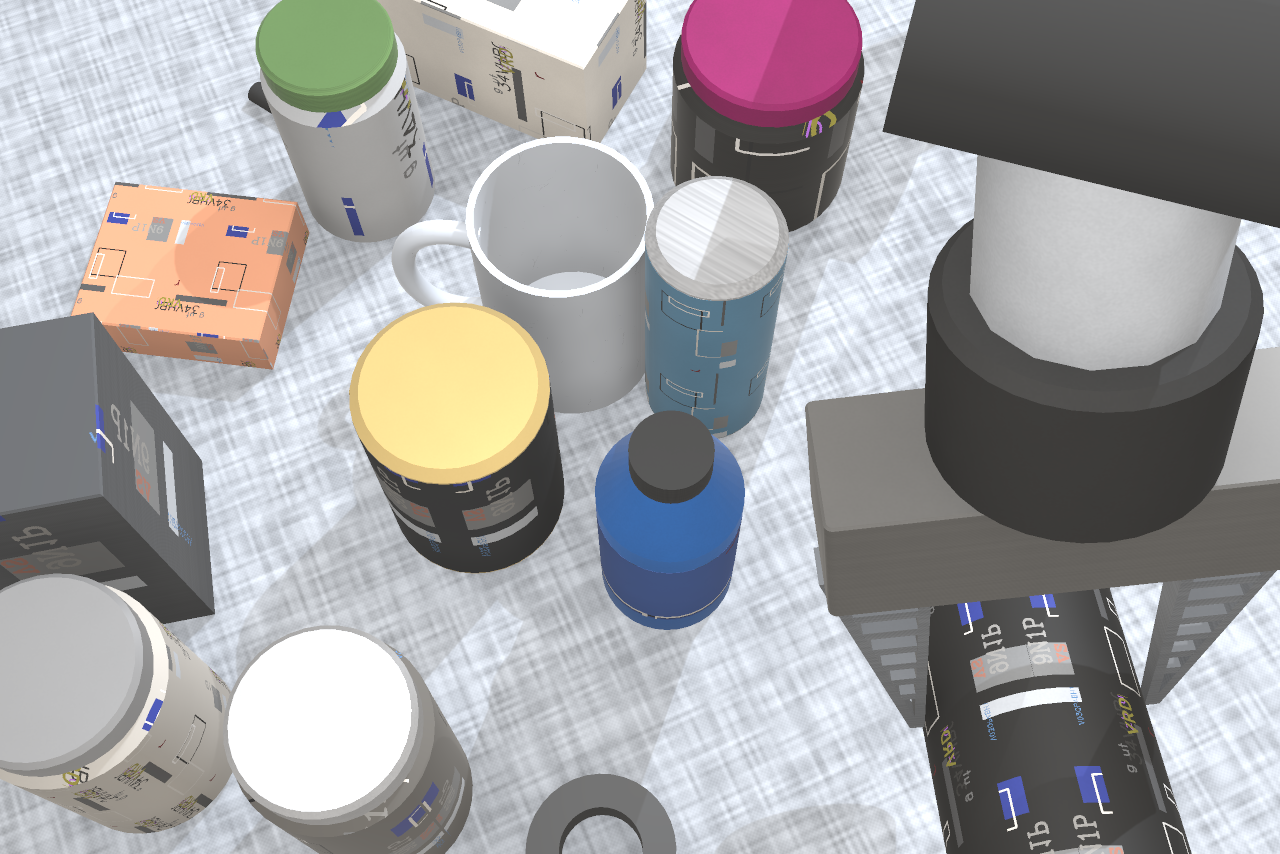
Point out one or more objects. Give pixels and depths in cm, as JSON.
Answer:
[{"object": "jar", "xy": [347, 115], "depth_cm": 58.8}]

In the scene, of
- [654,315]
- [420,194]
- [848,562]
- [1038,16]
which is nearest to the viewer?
[1038,16]

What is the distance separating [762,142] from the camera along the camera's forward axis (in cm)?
60.4

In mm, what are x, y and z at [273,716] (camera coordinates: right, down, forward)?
(-115, 90, 448)

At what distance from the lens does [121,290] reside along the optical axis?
636 mm

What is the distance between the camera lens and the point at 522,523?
573 millimetres

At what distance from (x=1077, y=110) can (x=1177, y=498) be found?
11.2 centimetres

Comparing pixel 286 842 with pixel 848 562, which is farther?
pixel 286 842

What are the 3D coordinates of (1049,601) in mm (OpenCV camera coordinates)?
(123, 53, 432)

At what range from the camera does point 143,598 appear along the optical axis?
22.45 inches

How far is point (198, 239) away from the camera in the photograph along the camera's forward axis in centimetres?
64.7

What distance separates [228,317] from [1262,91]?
49.1 cm

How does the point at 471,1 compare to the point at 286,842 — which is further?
the point at 471,1

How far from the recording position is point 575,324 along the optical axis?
0.56 m

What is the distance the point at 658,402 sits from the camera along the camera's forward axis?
0.62m

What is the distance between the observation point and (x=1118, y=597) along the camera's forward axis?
1.985 feet

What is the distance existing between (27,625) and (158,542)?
0.07 m

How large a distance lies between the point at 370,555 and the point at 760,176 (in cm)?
23.5
